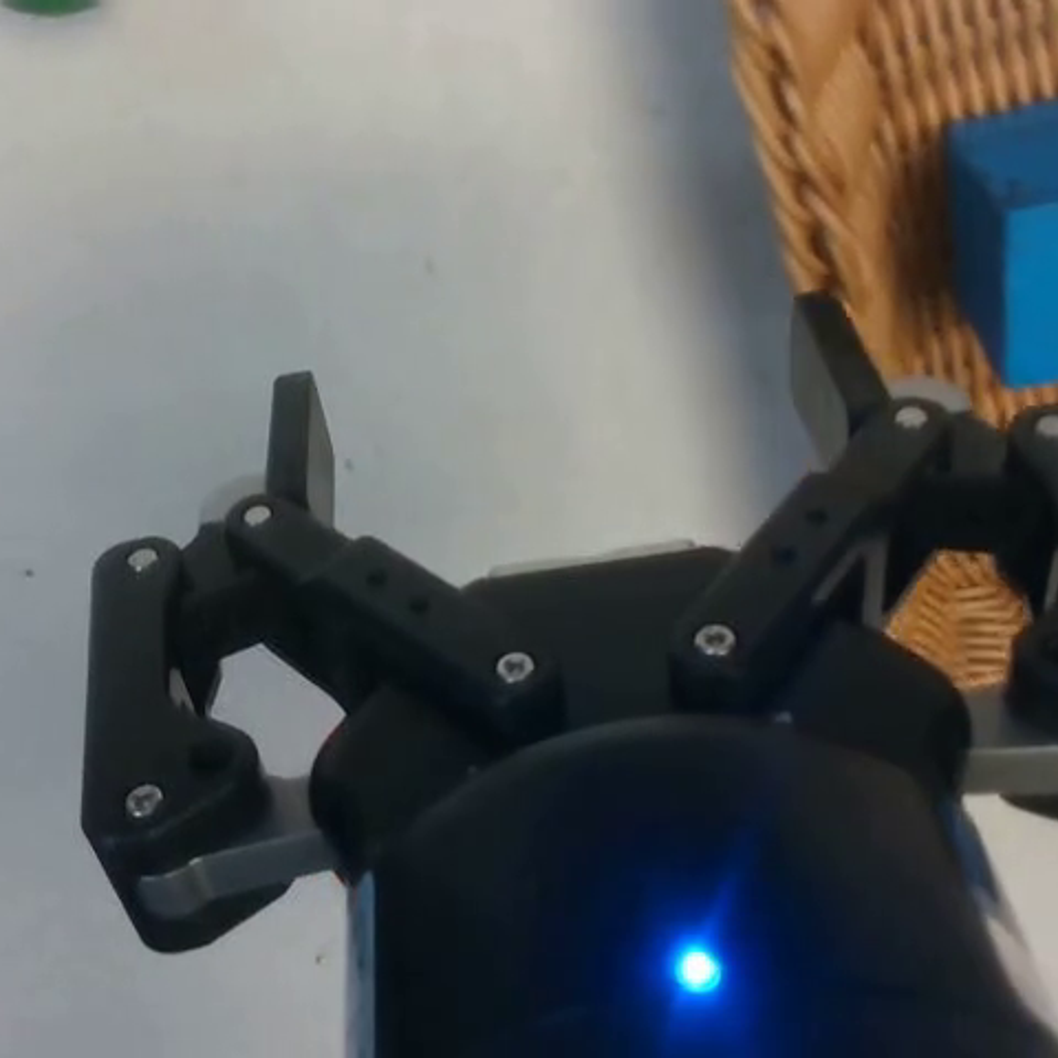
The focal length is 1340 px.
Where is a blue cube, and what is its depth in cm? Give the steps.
Position in the image: (1021, 164)
Edges: (1019, 111), (1019, 384)
Apparent size = 384 - 111 = 273 px
Physical size ≈ 6.7 cm
Depth = focal length · physical size / apparent size = 1340 · 6.7 / 273 = 32.9 cm
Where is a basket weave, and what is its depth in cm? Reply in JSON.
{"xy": [851, 82], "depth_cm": 31.7}
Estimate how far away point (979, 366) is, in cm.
37.9
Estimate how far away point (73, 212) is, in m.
0.364
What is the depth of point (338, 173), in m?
0.358
